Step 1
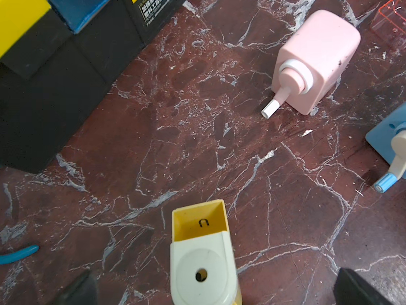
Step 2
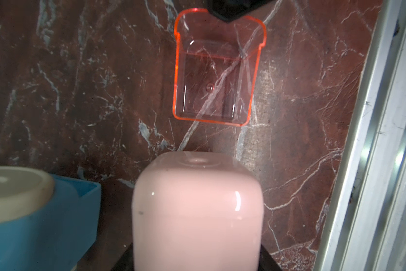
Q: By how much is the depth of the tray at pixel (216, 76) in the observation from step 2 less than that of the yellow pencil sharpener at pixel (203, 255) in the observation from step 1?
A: 43 mm
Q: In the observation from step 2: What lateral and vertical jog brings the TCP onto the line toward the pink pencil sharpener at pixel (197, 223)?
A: right: 1 mm, then up: 36 mm
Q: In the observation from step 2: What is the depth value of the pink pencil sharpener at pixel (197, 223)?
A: 61 mm
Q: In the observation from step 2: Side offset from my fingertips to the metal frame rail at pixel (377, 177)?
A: right: 160 mm
